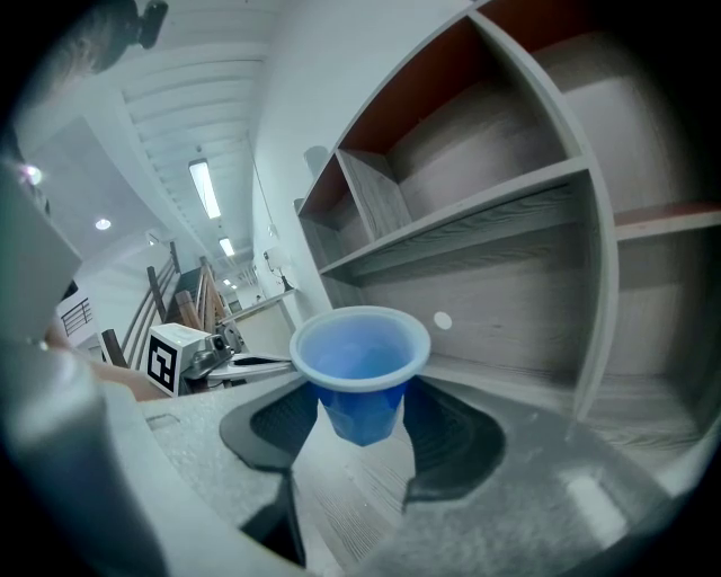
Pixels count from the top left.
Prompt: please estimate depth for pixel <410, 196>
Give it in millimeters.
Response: 345mm

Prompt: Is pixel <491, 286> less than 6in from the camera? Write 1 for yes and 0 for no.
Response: 0

